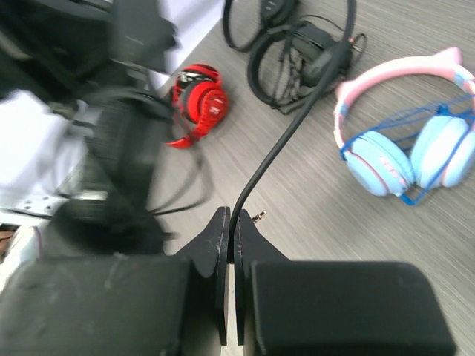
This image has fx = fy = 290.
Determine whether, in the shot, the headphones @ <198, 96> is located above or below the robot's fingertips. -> In the shot, the headphones @ <198, 96> is above the robot's fingertips.
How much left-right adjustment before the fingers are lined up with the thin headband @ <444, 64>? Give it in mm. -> Just about 277 mm to the right.
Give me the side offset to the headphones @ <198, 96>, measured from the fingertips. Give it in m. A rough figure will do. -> 0.07 m to the left, approximately.
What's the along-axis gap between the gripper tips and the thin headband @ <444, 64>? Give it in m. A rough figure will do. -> About 0.28 m, forward only.
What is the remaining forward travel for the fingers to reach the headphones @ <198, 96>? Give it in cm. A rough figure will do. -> 39 cm.
